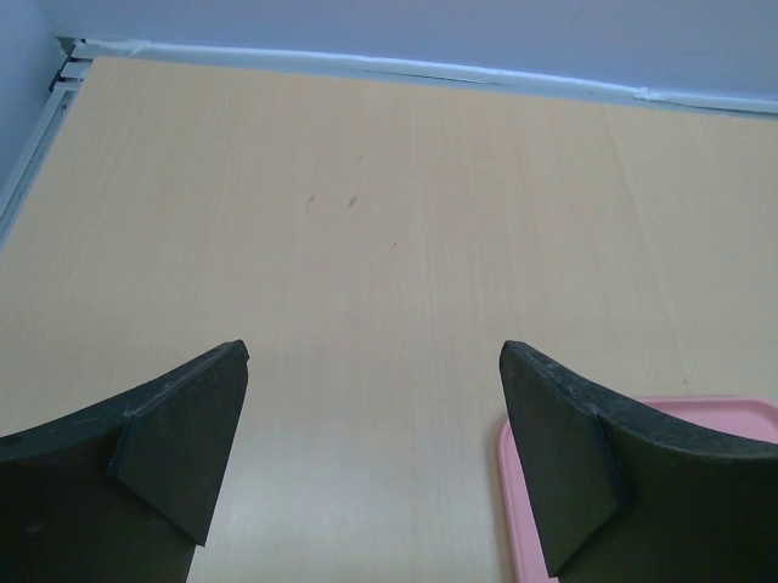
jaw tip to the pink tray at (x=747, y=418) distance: 32 cm.
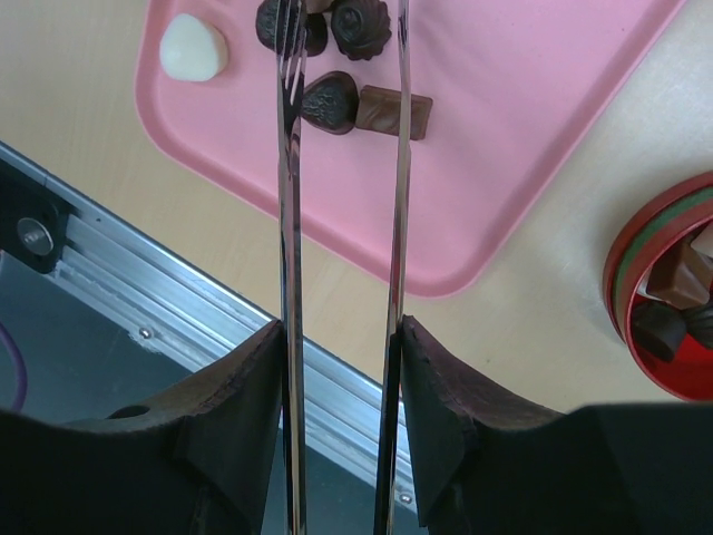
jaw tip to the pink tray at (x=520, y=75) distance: 14 cm.
